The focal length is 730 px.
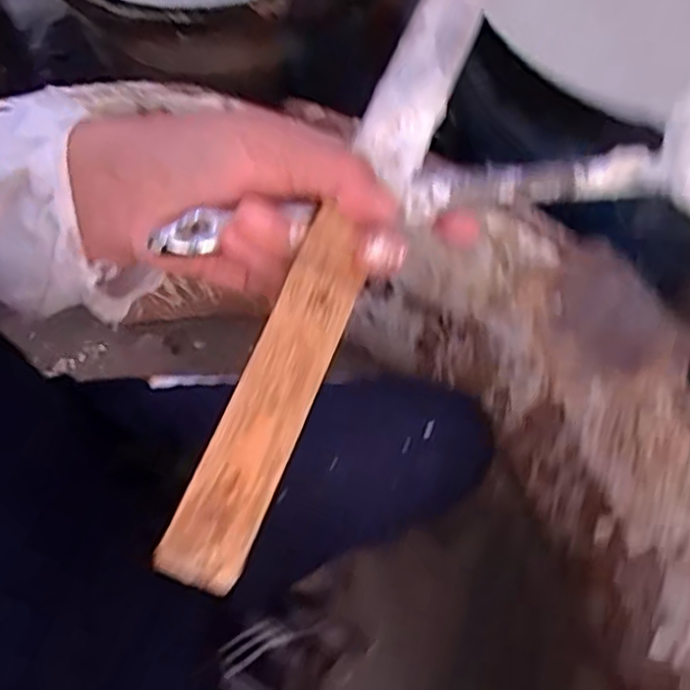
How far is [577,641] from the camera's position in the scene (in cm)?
100.0

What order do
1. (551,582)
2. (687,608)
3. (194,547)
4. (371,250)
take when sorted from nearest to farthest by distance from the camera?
(194,547)
(371,250)
(687,608)
(551,582)

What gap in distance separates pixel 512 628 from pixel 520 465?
9.01 inches

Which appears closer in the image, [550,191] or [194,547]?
[194,547]

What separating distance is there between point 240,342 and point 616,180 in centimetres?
98.9

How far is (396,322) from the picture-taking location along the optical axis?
3.419ft

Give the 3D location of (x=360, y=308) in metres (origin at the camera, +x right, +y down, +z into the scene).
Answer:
(0.021, -0.053, 1.069)

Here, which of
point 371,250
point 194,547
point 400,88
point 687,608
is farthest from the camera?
point 687,608

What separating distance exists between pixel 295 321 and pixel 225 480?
63mm

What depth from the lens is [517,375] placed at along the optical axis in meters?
0.882

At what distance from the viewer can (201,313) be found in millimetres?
1283

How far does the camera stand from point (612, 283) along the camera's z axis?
22.32 inches

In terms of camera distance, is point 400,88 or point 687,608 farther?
point 687,608

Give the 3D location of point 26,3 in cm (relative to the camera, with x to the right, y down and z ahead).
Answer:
(-66.0, -70.6, 149.6)

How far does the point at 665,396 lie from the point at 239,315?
0.826m

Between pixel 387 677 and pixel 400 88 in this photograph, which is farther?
pixel 387 677

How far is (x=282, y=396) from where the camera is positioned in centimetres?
25.5

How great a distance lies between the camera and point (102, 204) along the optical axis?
0.301 m

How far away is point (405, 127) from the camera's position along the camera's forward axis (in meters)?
0.317

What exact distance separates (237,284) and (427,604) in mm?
905

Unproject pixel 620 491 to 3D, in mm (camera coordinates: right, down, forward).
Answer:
(267, 143, 727)

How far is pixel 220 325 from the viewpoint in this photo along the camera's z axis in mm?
1303

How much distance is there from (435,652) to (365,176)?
96.0 centimetres
